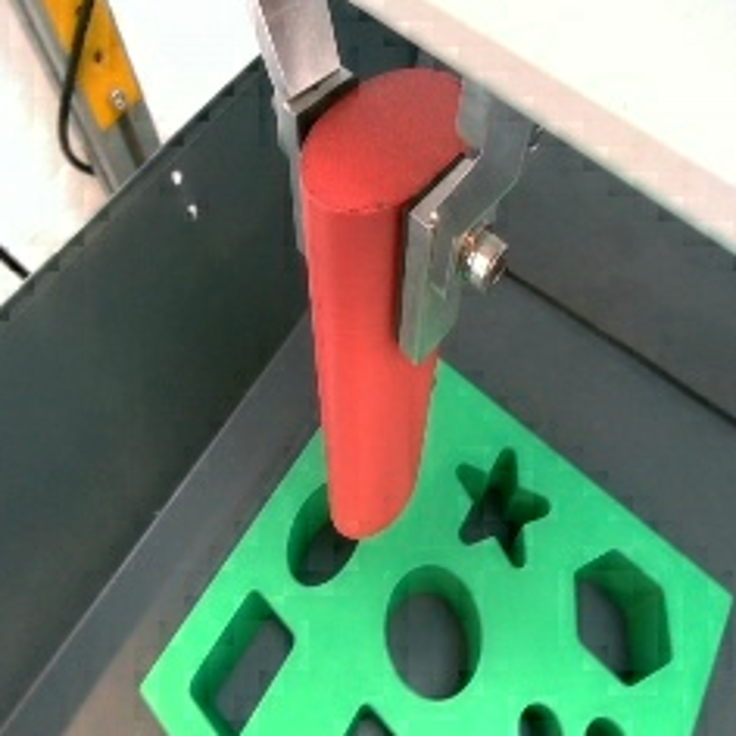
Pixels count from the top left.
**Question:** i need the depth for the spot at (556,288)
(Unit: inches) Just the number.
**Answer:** 15.9

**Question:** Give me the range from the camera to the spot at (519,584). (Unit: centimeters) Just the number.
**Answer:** 27.2

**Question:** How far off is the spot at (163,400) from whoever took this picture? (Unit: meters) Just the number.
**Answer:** 0.326

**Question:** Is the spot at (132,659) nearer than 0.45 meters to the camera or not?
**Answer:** yes

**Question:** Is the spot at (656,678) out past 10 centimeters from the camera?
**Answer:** yes

